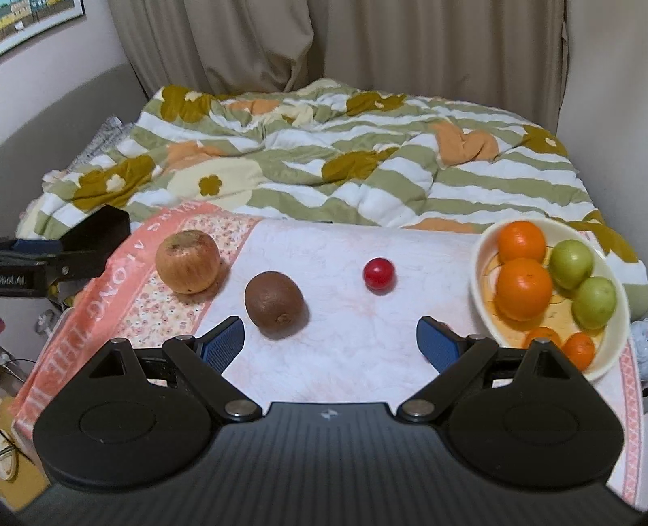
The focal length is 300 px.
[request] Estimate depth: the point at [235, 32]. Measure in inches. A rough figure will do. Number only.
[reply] 41
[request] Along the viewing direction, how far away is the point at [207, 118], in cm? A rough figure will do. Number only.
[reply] 94
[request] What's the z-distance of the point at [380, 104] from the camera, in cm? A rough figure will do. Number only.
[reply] 106
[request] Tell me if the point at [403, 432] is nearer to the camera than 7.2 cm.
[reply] yes
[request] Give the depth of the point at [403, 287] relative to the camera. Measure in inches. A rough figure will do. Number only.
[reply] 12
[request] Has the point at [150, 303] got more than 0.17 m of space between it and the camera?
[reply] yes
